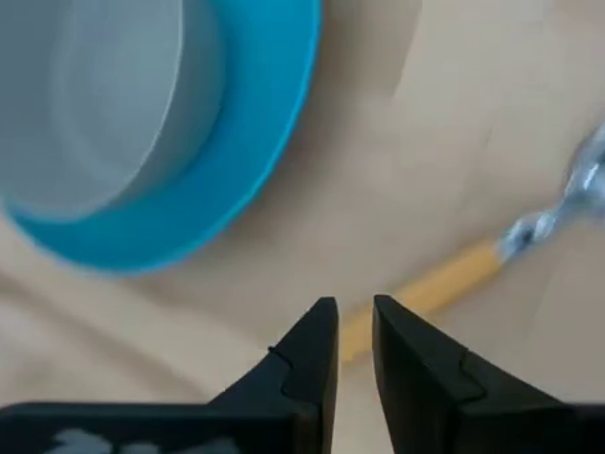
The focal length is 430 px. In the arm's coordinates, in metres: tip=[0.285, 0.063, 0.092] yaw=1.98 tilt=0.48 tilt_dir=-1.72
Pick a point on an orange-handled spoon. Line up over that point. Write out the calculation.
Orange-handled spoon: at (449, 281)
Where the gripper would land: (422, 257)
Error right in the picture ≈ 0.014 m
Error up in the picture ≈ -0.008 m
Picture right, in the arm's axes = (cos(yaw), sin(yaw)) = (cos(1.98), sin(1.98)) = (-0.398, 0.917)
Picture up, in the arm's axes = (-sin(yaw), cos(yaw)) = (-0.917, -0.398)
Move = error right * picture right + error up * picture up = 0.014 * (-0.398, 0.917) + (-0.008) * (-0.917, -0.398) = (0.002, 0.016) m
New position = tip + move = (0.285, 0.063) + (0.002, 0.016) = (0.287, 0.079) m
Distance to move = sqrt(0.002^2 + 0.016^2) = 0.016 m
Lined up before the move (within 0.02 m)? 0.016 < 0.02, so yes
